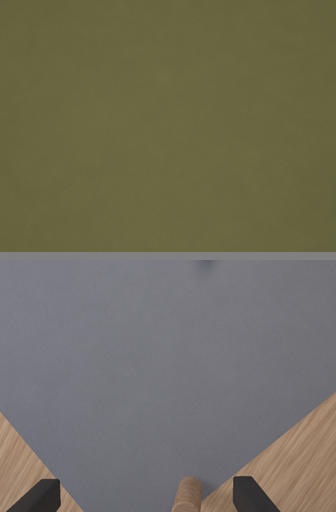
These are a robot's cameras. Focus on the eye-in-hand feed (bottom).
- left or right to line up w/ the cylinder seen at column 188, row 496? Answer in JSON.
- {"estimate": "right"}
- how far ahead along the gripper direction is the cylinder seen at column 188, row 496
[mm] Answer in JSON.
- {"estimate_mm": 68}
